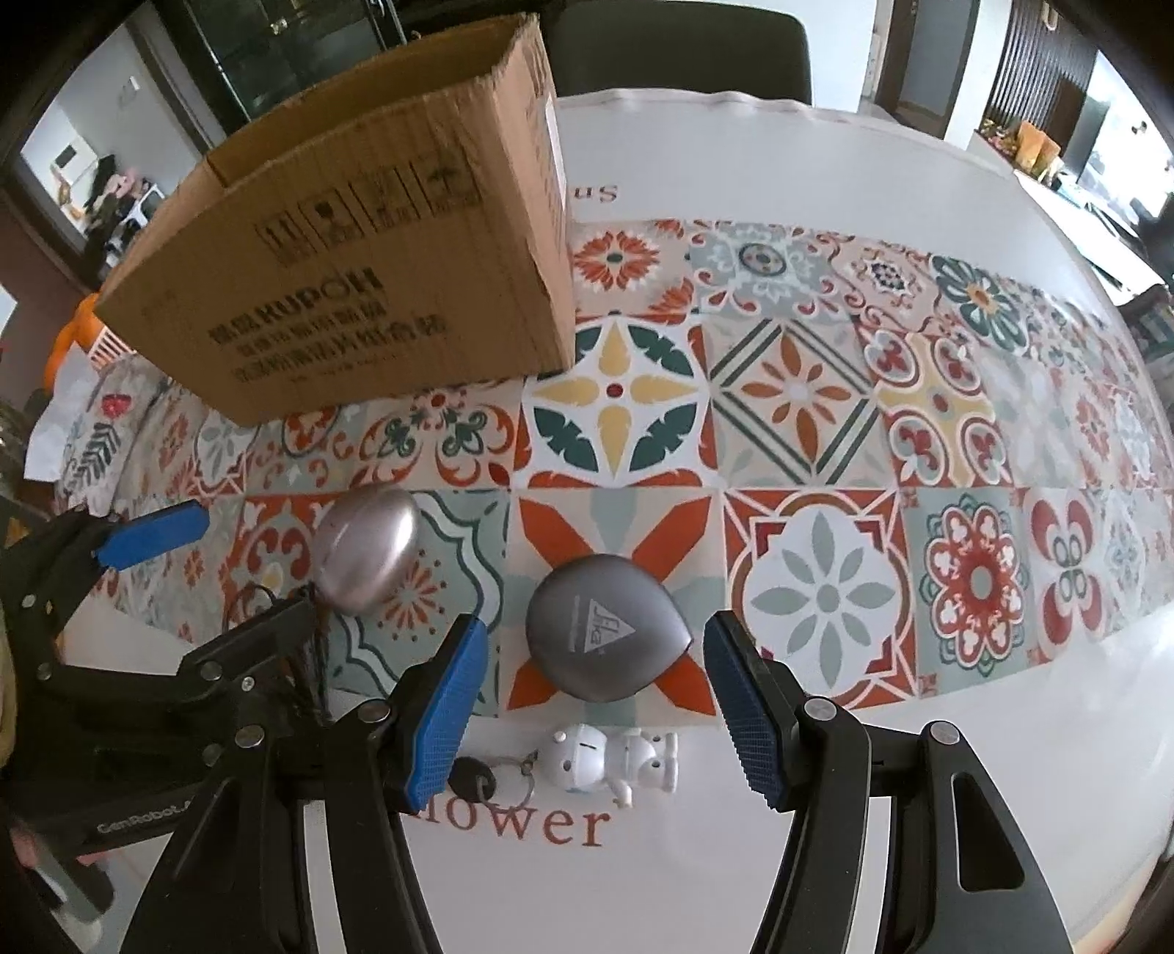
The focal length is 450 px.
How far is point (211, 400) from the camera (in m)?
0.200
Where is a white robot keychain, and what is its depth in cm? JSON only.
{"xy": [577, 756], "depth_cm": 13.7}
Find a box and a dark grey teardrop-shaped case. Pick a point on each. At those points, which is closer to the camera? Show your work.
Box: pixel (373, 240), depth ≈ 12.1 cm
Dark grey teardrop-shaped case: pixel (605, 627), depth ≈ 15.0 cm
Compare the depths: 12.1 < 15.0
Closer to the camera: box
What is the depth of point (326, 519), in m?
0.179
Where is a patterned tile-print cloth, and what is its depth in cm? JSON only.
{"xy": [886, 452], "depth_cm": 18.6}
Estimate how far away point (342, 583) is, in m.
0.168
